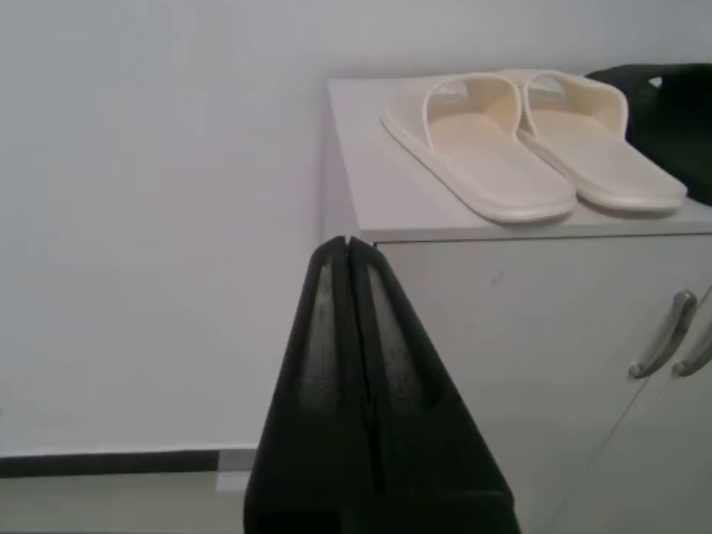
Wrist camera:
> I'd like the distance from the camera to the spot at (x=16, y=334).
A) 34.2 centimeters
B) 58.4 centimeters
B
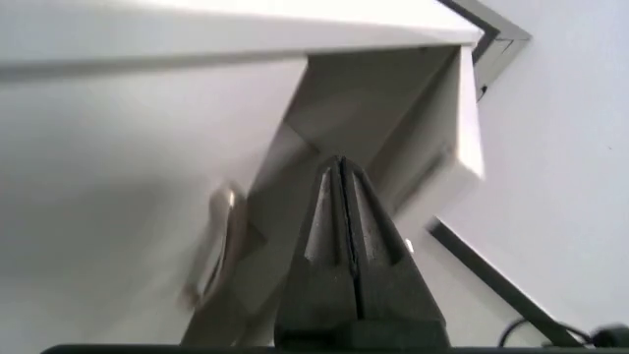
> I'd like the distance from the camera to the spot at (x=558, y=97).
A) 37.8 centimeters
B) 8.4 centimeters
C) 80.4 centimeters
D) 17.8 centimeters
C
